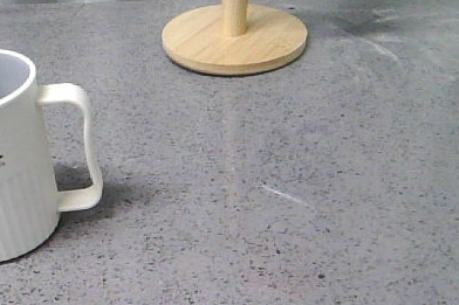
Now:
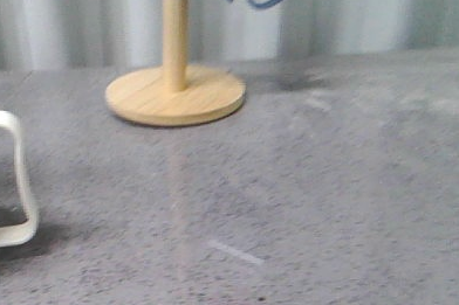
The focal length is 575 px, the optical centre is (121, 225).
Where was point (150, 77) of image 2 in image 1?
[208, 18]
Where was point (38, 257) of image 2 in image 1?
[102, 221]
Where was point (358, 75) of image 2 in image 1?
[430, 17]
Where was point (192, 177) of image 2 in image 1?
[252, 136]
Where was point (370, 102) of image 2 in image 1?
[441, 51]
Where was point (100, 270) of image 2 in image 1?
[162, 237]
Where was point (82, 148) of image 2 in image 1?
[140, 99]
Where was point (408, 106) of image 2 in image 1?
out of view
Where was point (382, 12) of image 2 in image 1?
out of view
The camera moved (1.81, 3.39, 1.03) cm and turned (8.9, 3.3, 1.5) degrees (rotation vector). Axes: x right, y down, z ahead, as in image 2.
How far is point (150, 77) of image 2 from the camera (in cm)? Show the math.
In image 1: (208, 18)
Lens distortion: small
With the camera's turn undone = (208, 18) rotated by (-8.9, -3.3, -1.5) degrees = (167, 114)
Parallax in y = 114 - 77 = 37 px
Pixels from centre = 114 - 225 = -111 px
Depth = (focal length · move down - pixels from centre · move ahead) / parallax = (575 · 3.39 - (-111) · 1.03) / 37 = (1949.25 - (-114.33)) / 37 = 2063.58 / 37 = 55.8 cm
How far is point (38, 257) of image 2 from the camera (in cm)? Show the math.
In image 1: (102, 221)
Lens distortion: small
With the camera's turn undone = (102, 221) rotated by (-8.9, -3.3, -1.5) degrees = (69, 312)
Parallax in y = 312 - 257 = 55 px
Pixels from centre = 312 - 225 = 87 px
Depth = (focal length · move down - pixels from centre · move ahead) / parallax = (575 · 3.39 - 87 · 1.03) / 55 = (1949.25 - 89.61) / 55 = 1859.64 / 55 = 33.8 cm
